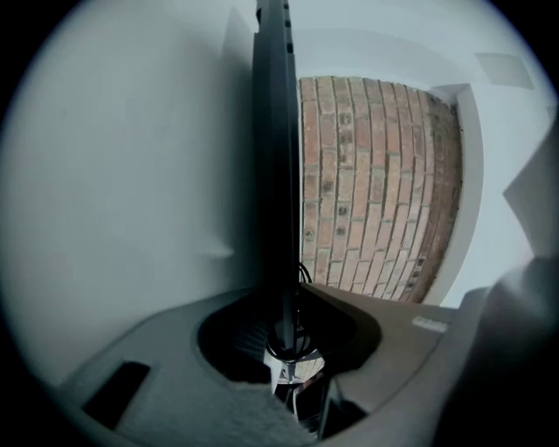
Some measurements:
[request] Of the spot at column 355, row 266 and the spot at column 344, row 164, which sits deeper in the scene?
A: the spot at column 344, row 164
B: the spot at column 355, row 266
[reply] B: the spot at column 355, row 266
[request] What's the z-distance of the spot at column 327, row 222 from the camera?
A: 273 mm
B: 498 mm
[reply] B: 498 mm
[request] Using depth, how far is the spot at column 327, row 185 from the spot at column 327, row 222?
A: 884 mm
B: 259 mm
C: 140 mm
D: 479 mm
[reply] C: 140 mm
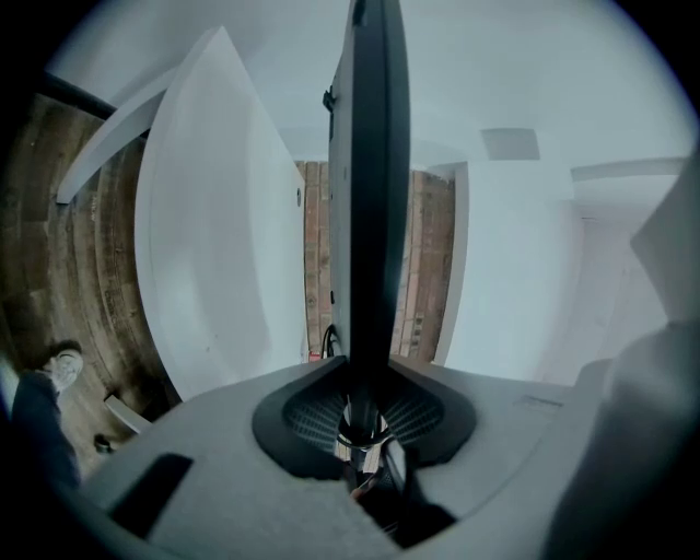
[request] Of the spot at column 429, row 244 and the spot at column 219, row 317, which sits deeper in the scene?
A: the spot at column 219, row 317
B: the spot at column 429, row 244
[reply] B: the spot at column 429, row 244
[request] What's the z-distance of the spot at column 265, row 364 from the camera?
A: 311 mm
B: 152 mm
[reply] A: 311 mm
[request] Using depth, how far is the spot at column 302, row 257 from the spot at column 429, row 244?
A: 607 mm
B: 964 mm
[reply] A: 607 mm
